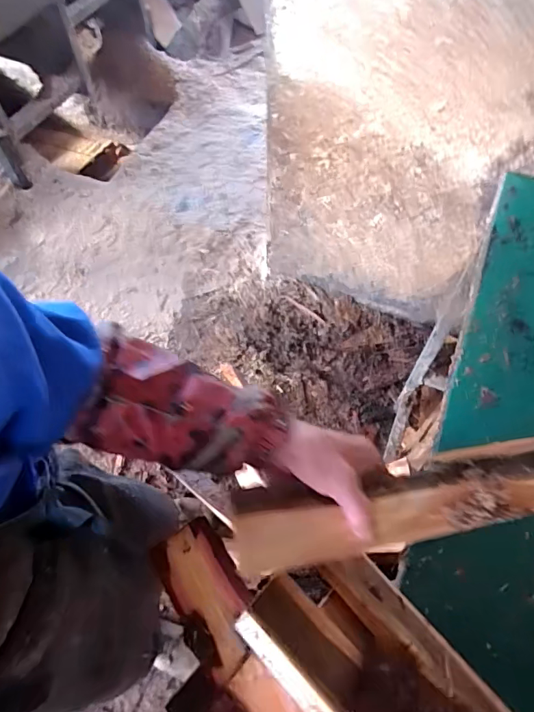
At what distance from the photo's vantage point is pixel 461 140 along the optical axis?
0.999m

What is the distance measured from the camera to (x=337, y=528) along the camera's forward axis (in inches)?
15.32

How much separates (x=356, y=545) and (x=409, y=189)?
101.1 cm

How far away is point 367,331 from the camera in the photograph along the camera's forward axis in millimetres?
1628

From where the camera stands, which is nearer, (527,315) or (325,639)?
(325,639)

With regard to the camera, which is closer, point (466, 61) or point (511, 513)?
point (511, 513)

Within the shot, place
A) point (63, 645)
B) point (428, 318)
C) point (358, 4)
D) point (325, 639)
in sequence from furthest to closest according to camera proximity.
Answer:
1. point (428, 318)
2. point (358, 4)
3. point (63, 645)
4. point (325, 639)

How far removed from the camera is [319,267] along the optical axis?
154.8 centimetres

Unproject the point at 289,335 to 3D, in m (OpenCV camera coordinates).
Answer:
(0.088, -0.075, 1.637)

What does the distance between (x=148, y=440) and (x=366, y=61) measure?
0.943 m

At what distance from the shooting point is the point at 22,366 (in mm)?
245

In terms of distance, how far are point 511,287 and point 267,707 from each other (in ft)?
2.042

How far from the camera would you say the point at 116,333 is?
414 mm

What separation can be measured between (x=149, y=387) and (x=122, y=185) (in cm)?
192.8

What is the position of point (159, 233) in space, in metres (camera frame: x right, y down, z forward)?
(-0.444, -0.511, 1.874)

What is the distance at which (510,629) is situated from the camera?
1.496 feet

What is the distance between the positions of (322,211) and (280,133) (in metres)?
0.253

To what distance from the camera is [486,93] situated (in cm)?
90.7

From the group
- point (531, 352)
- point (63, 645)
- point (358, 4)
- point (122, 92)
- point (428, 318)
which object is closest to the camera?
point (63, 645)

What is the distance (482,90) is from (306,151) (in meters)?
0.436

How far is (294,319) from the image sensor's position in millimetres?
1657

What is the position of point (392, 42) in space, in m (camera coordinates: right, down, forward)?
(0.256, -0.635, 0.896)
